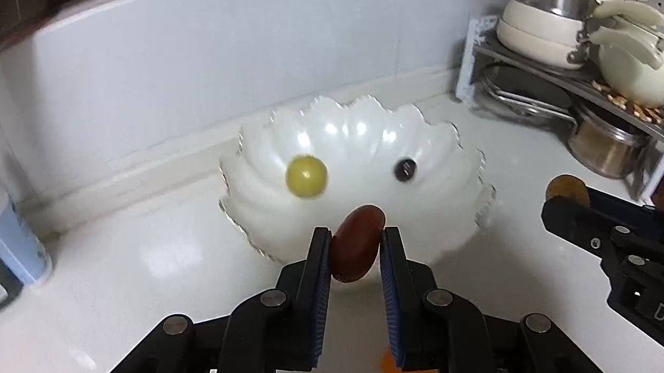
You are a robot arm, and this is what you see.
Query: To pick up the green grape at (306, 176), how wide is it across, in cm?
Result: 4.7 cm
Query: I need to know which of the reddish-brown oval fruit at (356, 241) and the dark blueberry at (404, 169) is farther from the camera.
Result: The dark blueberry
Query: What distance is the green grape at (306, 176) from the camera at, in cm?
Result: 35.1 cm
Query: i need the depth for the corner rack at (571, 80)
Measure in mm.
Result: 419 mm
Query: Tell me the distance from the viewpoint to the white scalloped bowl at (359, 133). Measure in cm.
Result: 43.9 cm
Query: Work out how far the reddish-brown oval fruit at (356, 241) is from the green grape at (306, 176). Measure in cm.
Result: 24.2 cm
